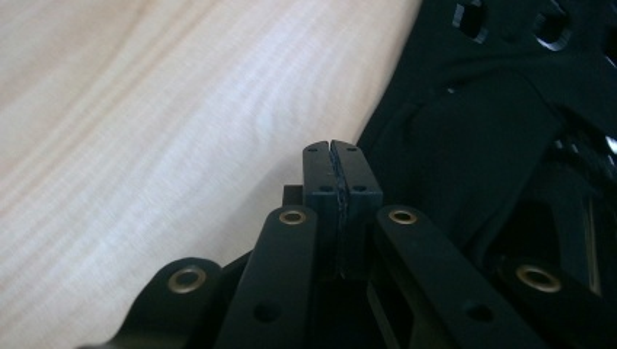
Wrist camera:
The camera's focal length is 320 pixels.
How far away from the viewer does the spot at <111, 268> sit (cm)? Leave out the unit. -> 10.8
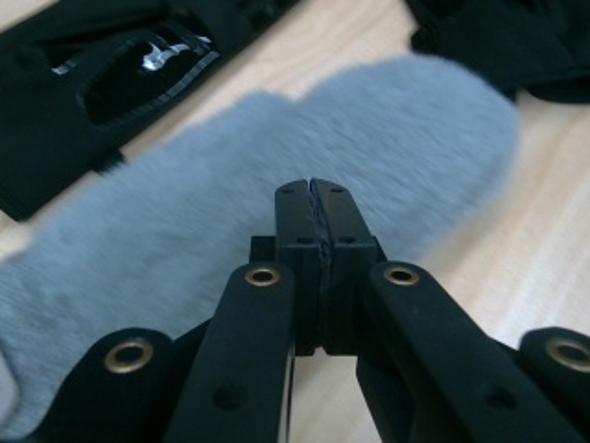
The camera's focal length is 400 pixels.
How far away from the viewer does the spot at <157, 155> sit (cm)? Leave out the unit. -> 16.3
